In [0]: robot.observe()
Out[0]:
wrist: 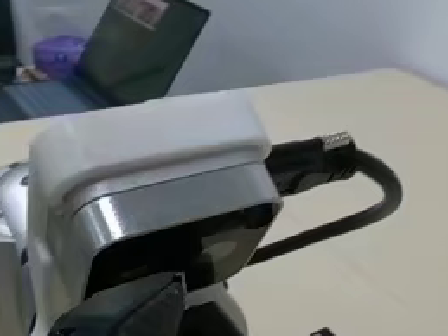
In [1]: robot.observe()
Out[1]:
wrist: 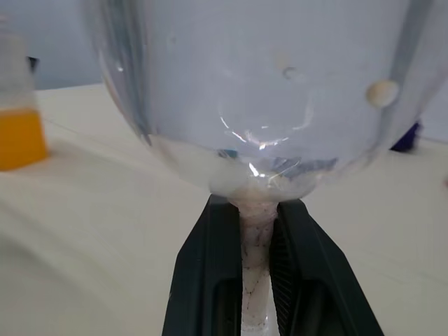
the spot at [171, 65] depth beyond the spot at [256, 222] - 0.047 metres.
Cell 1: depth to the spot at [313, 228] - 0.071 metres.
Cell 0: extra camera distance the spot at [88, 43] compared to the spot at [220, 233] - 1.220 metres.
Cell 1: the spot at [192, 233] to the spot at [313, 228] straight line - 0.031 metres.
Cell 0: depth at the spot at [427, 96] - 0.867 metres.
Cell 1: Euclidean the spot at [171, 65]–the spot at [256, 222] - 0.083 metres.
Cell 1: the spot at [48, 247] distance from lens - 0.199 metres.
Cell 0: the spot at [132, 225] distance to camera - 0.130 metres.
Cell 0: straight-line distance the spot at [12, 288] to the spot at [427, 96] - 0.732 metres.
